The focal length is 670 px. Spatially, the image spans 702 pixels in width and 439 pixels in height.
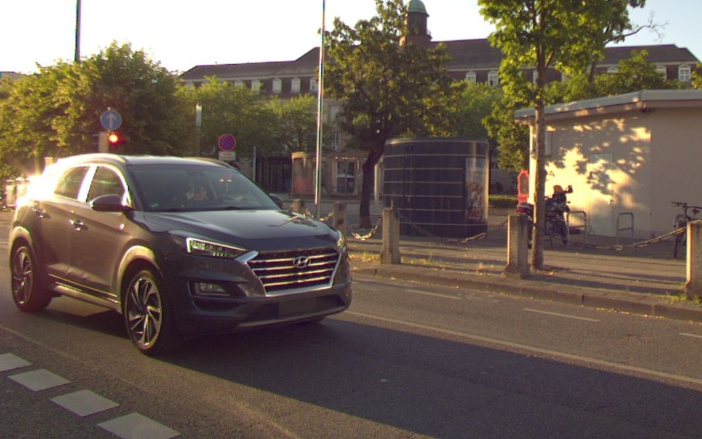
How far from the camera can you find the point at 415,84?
2265 centimetres

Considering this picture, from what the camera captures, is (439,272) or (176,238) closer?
(176,238)

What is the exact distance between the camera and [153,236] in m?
5.55

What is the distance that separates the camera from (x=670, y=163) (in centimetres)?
1737

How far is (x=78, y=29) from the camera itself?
31.0 meters

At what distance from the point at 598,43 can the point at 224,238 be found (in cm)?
869

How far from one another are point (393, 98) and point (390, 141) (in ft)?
5.50

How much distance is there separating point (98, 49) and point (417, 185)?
64.0 ft

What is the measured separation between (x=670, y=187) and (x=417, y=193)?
6881 mm

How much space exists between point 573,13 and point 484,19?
1.47 m

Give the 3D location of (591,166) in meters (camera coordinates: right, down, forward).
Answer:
(7.33, -1.55, 19.70)

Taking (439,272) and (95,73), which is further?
(95,73)

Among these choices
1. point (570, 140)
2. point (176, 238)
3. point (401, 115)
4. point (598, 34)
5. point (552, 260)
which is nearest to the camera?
point (176, 238)

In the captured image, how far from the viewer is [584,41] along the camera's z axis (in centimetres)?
1108

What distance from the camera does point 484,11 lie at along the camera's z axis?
35.0 ft

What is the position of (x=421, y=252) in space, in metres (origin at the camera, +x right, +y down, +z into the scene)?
(1.57, 0.71, 14.87)

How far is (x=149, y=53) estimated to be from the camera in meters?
30.6

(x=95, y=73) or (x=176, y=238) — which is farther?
(x=95, y=73)

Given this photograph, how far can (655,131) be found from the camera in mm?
17494

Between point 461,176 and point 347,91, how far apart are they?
27.8ft

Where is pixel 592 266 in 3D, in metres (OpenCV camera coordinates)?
(4.44, 0.86, 12.02)

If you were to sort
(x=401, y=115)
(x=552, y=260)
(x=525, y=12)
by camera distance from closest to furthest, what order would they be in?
(x=525, y=12), (x=552, y=260), (x=401, y=115)

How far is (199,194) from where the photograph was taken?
7166mm
